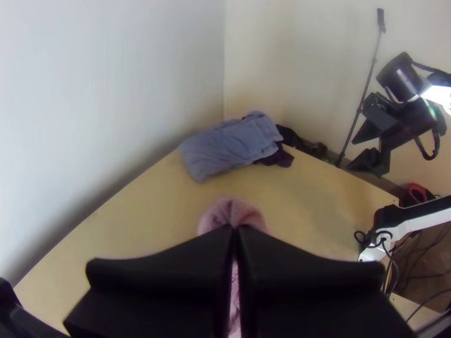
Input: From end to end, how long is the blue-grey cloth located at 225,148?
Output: 30.6 cm.
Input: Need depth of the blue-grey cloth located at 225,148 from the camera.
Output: 65.6 cm.
